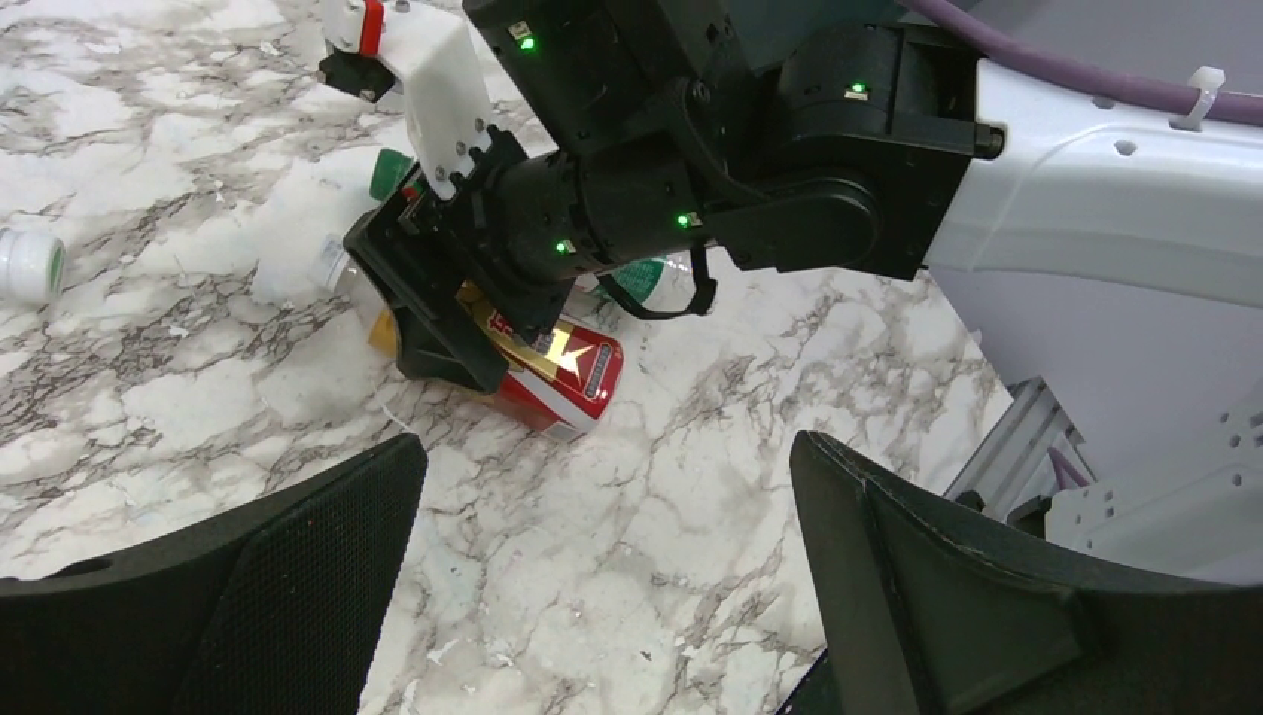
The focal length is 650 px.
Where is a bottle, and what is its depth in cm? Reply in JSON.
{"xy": [33, 252], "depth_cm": 31.1}
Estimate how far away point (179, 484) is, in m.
0.32
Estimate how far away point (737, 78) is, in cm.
23.1
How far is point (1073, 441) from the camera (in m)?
0.73
